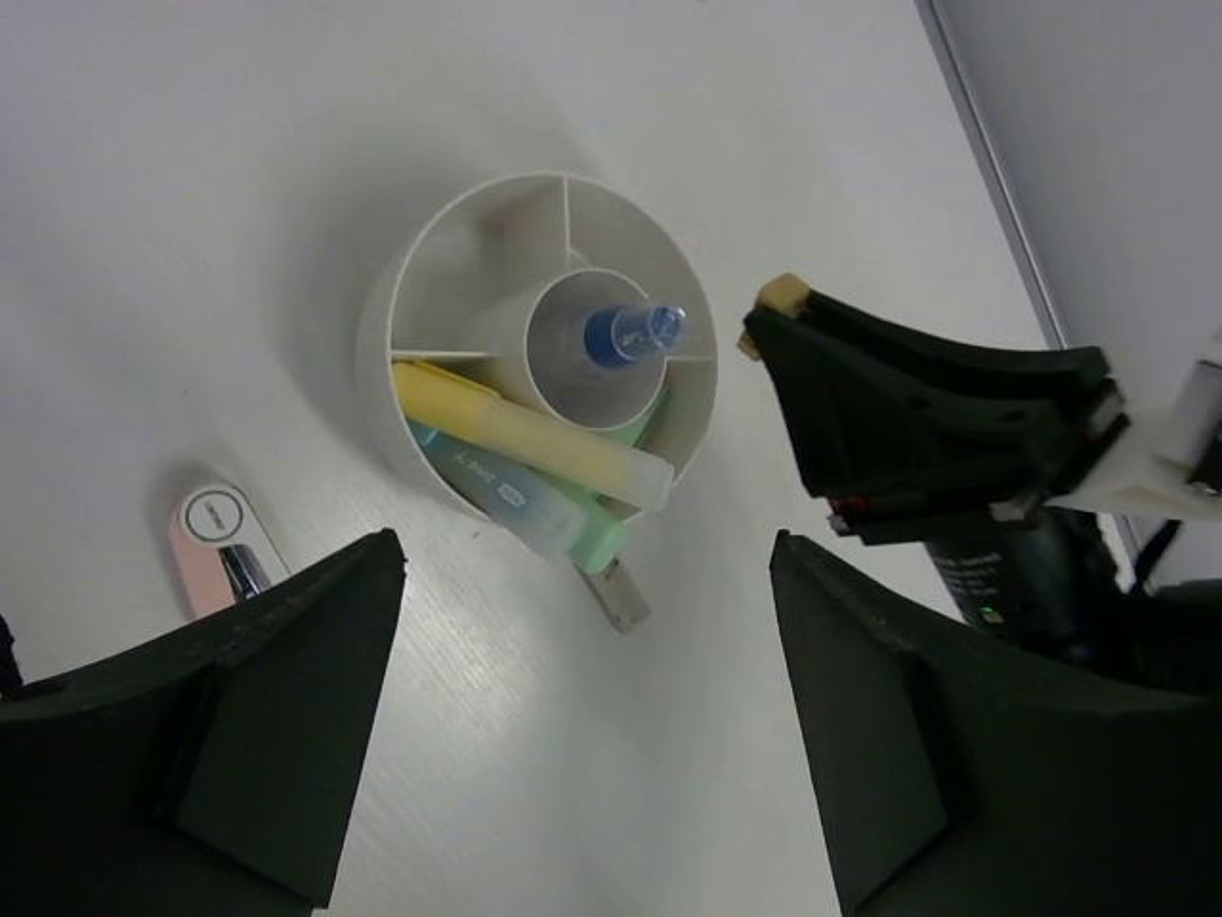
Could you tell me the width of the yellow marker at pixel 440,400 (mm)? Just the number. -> 18
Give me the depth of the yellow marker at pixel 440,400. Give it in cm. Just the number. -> 27.6
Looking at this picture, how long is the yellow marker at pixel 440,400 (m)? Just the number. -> 0.108
